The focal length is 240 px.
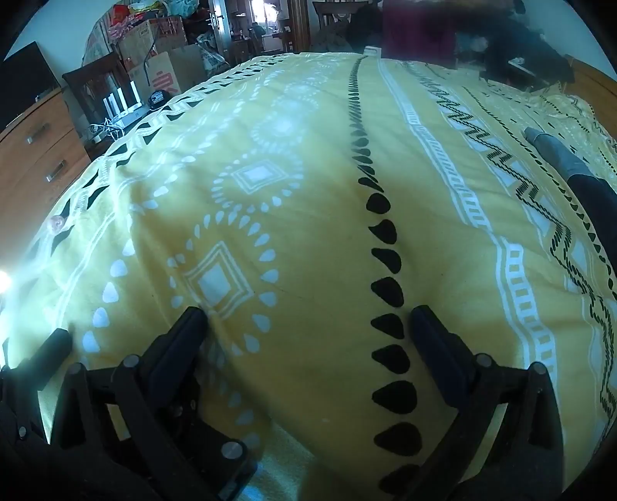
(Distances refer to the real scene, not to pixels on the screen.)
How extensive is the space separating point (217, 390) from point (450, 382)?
0.327 feet

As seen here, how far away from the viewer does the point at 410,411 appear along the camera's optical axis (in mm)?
81

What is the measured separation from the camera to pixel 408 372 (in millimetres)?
90

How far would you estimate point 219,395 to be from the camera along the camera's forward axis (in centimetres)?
9.1

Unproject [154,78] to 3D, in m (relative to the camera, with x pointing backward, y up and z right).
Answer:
(-0.981, 1.104, -0.961)

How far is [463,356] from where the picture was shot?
2.49 inches

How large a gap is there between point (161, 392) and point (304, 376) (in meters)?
0.060

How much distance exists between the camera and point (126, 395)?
46 mm

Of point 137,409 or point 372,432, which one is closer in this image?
point 137,409

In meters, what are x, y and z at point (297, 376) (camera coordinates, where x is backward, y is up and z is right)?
(-0.092, -0.055, -0.003)

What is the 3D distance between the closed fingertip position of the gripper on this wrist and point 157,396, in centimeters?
8.9

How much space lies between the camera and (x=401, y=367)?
92mm

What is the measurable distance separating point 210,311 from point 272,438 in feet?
0.230

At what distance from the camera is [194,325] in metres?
0.096

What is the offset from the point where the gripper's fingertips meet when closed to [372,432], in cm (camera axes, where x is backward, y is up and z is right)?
(5.2, -4.3, 2.9)

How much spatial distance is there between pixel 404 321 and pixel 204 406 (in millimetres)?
105

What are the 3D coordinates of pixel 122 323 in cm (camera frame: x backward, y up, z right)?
(-10.7, -4.5, -11.0)

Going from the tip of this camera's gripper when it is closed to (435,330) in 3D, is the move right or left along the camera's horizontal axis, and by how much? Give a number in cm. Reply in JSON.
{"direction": "right", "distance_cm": 5.2}

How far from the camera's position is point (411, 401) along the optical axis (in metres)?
0.083

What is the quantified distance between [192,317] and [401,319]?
99 mm

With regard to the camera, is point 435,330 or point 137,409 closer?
point 137,409

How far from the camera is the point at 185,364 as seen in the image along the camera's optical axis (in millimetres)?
82
